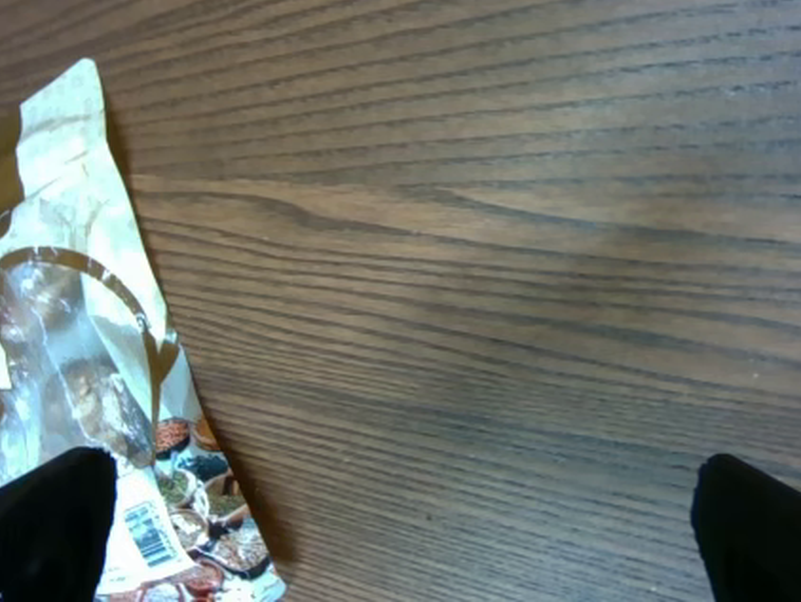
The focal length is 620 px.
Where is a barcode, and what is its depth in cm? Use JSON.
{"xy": [150, 536], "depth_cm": 22.2}
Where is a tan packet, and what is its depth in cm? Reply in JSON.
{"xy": [27, 299], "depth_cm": 24.0}
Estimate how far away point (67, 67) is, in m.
0.26
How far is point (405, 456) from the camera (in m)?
0.21
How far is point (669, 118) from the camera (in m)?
0.17
